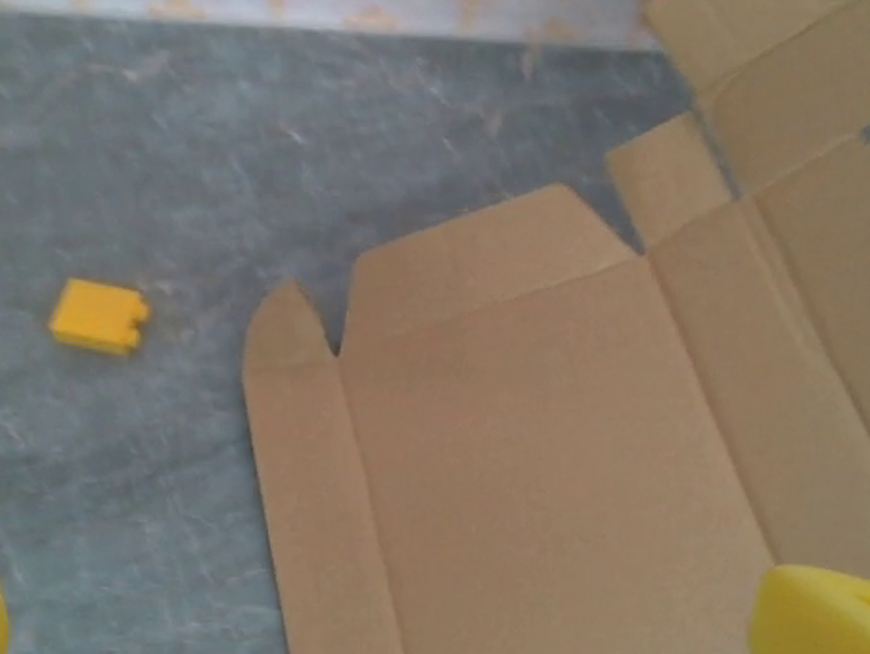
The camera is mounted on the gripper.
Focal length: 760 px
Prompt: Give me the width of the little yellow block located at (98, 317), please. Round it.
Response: 4 cm

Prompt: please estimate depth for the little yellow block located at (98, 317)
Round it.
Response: 39 cm

